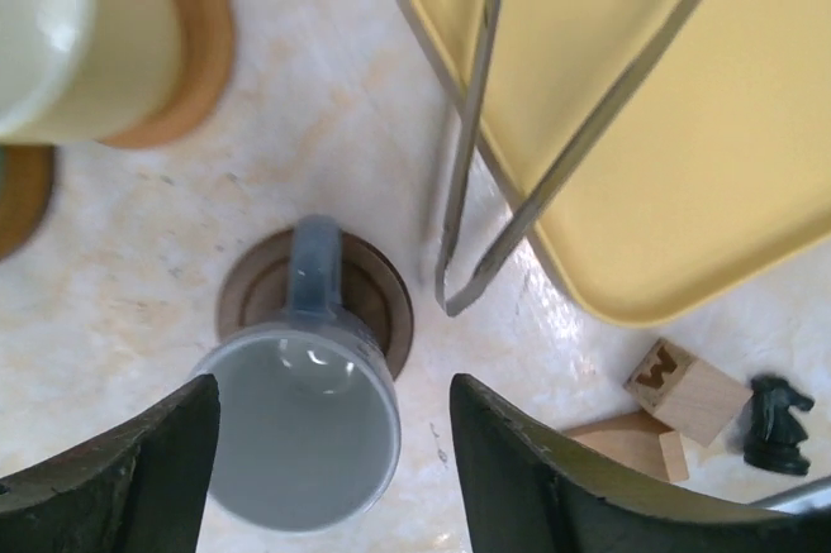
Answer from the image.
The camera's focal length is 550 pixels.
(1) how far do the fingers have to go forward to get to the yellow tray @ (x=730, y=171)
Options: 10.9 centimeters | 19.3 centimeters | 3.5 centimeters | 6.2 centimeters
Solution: 10.9 centimeters
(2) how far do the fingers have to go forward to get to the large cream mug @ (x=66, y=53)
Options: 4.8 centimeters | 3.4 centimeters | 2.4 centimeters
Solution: 4.8 centimeters
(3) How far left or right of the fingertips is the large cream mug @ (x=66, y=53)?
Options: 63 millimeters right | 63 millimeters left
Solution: 63 millimeters left
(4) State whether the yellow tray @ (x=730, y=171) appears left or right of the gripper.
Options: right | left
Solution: right
